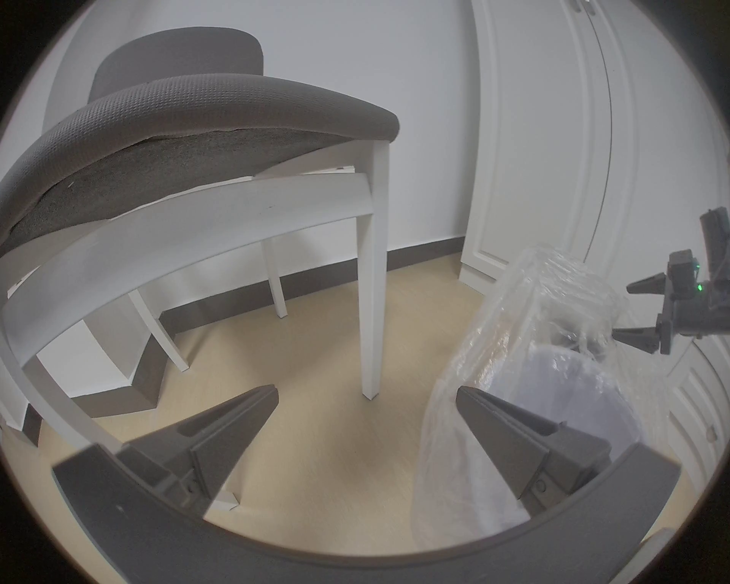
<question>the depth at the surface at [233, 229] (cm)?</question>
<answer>10.0</answer>
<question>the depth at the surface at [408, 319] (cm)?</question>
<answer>58.1</answer>
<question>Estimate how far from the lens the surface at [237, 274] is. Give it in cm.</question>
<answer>53.8</answer>
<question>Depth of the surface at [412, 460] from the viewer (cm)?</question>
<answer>26.5</answer>
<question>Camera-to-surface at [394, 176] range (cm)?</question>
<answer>64.5</answer>
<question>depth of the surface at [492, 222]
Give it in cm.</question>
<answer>55.8</answer>
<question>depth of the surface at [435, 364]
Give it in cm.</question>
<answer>44.3</answer>
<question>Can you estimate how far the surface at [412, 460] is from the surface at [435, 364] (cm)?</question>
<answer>22.9</answer>
